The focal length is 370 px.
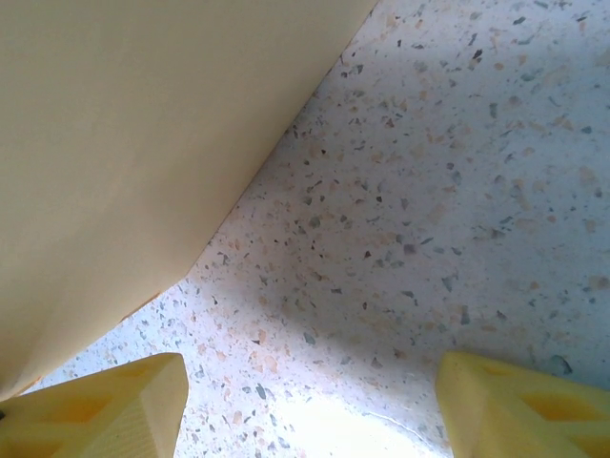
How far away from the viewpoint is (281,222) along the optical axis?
0.118m

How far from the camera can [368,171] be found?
0.341 ft

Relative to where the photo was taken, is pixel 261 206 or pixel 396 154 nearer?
pixel 396 154

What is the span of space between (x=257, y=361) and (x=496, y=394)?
7.5cm

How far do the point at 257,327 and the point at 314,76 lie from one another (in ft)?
0.258

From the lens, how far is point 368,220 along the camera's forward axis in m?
0.104

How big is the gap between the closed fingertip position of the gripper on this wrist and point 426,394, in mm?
31

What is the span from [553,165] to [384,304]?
5.2 cm

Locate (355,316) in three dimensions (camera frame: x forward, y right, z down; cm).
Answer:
(10.6, 1.4, 2.4)

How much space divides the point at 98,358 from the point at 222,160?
125mm

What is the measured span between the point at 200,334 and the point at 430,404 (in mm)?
81

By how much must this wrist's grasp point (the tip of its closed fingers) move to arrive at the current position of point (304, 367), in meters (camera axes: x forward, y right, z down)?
(0.021, -0.002, 0.006)

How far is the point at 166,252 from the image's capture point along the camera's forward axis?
0.103 m

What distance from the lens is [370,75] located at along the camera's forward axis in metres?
0.104

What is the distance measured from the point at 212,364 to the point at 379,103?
0.102 metres

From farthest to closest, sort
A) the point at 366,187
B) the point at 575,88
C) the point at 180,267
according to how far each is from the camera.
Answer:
1. the point at 180,267
2. the point at 366,187
3. the point at 575,88

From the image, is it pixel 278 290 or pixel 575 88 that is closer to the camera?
pixel 575 88

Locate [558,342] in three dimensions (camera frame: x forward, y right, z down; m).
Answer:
(0.082, 0.056, 0.024)

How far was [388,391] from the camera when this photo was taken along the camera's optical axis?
0.101 m

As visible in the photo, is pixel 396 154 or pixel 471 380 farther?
pixel 396 154

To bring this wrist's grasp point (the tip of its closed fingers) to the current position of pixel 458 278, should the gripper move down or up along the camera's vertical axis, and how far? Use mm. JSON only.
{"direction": "up", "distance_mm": 23}

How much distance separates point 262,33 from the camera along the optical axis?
7.1 cm

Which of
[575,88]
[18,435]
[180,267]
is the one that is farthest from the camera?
[180,267]

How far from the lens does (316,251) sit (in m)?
0.112

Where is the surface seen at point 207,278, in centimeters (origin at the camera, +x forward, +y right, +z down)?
(13.3, -3.5, 1.6)

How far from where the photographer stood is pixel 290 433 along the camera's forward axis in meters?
0.116

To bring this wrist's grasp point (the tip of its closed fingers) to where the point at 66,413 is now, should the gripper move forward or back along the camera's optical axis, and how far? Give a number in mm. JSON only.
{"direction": "back", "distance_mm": 23}
